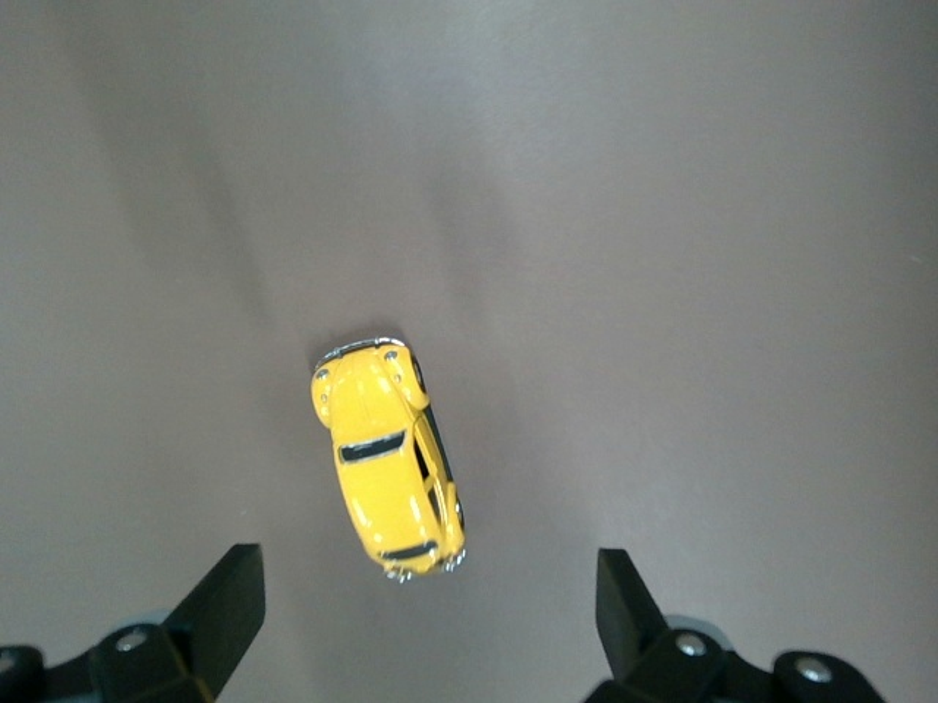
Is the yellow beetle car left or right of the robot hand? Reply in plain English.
Relative to my fingers, the yellow beetle car is on my left.

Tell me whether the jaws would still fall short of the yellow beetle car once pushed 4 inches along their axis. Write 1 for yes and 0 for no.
0

